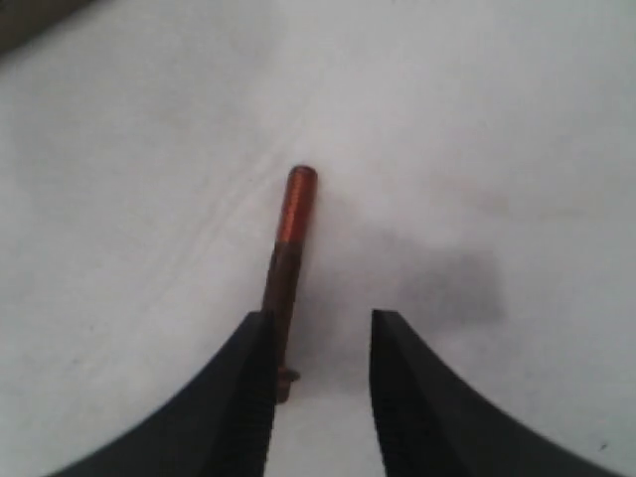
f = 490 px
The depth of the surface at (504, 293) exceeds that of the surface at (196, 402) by 82 millimeters.
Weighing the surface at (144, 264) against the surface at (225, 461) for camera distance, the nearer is the surface at (225, 461).
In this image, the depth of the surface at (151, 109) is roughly 152 millimeters.
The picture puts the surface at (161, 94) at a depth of 153 millimeters.
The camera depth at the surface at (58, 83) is 150 millimeters.
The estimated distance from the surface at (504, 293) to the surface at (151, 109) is 126 millimeters.
